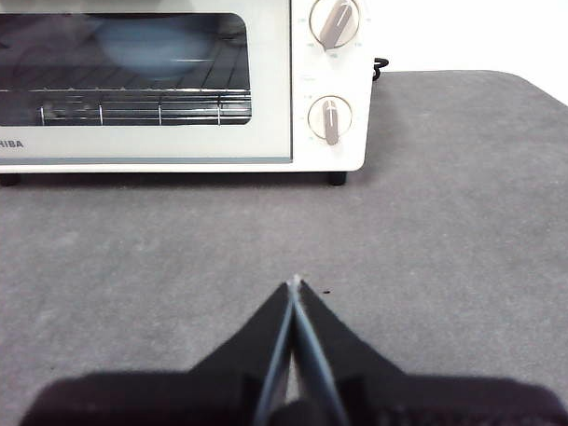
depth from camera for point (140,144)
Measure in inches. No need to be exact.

The camera is separated from point (140,144) by 15 inches.

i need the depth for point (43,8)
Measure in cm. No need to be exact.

In camera coordinates, point (43,8) has a depth of 30 centimetres.

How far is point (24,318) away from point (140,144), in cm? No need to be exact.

Between point (24,318) and point (140,144), the distance is 16 centimetres.

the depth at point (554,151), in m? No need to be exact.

From the viewpoint of this photo, point (554,151) is 0.47 metres away.

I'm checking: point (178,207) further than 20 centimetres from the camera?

yes

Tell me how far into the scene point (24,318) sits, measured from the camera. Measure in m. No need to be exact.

The distance between the lens and point (24,318) is 0.27 metres.

